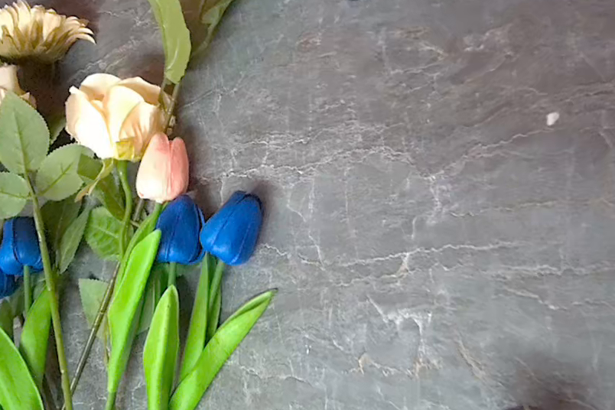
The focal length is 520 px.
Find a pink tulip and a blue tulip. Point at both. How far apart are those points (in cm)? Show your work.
Pink tulip: pixel (165, 161), depth ≈ 35.3 cm
Blue tulip: pixel (231, 232), depth ≈ 31.5 cm
Gap across the image ≈ 6.4 cm
Depth gap = 35.3 - 31.5 = 3.8 cm
Straight-line distance = √(gap across the image² + depth gap²) = √(6.4² + 3.8²) = 7.4 cm
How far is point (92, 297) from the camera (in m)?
0.388
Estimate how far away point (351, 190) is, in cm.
31.9
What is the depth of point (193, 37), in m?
0.390
